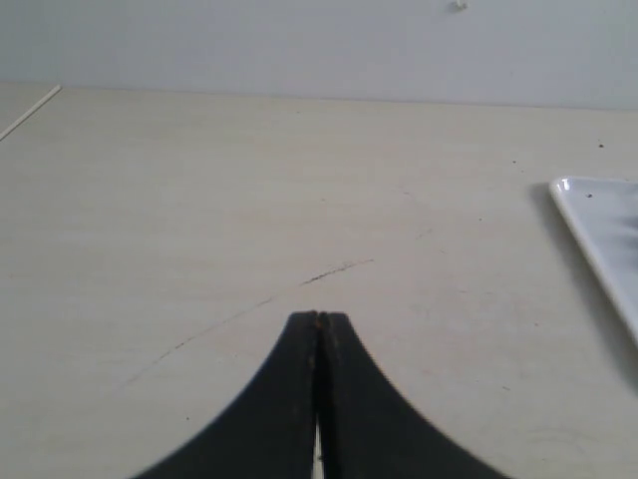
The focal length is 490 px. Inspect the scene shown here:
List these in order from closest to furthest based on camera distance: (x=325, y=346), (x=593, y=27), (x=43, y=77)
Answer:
(x=325, y=346), (x=593, y=27), (x=43, y=77)

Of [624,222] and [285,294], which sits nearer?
[285,294]

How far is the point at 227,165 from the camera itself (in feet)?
1.680

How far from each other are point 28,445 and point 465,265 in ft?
1.040

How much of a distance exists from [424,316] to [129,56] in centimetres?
50.6

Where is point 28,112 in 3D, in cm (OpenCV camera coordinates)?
(-34.8, -12.6, 59.8)

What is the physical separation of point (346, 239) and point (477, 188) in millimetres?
162

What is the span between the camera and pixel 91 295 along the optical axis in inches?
14.16

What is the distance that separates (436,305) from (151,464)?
21.1 centimetres

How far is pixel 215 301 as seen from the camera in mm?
357

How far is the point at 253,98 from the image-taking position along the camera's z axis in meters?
0.655

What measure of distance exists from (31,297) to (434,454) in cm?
36.8

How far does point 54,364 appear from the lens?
12.28 inches

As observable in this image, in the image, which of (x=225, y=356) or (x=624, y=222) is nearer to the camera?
(x=225, y=356)

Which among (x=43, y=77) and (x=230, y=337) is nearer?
(x=230, y=337)

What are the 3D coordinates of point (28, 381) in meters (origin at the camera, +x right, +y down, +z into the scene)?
(-0.176, 0.100, 0.302)

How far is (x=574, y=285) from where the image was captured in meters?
0.383

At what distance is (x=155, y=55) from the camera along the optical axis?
0.631 m

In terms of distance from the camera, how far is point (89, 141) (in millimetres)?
545

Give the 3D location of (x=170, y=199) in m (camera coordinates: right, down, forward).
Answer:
(-0.136, -0.017, 0.459)

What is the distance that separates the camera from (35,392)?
296mm

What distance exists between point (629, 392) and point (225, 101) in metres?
0.530

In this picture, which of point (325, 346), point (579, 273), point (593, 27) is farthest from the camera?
point (593, 27)
